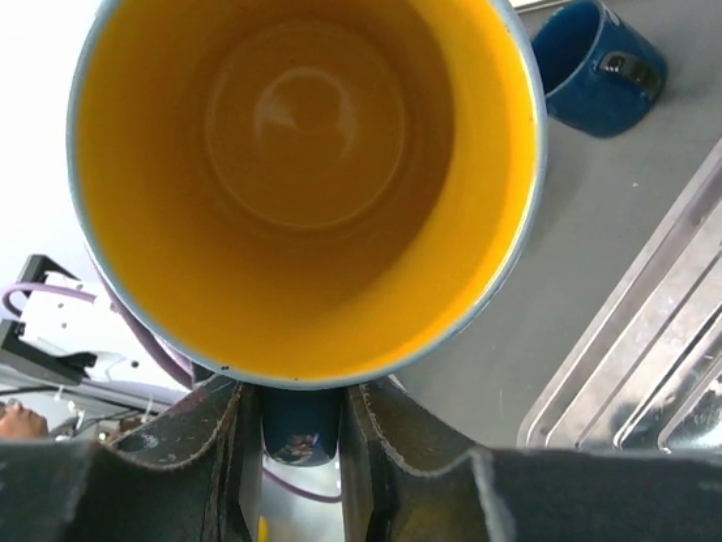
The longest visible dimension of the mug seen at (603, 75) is 12 centimeters.
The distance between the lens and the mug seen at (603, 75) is 39 centimeters.
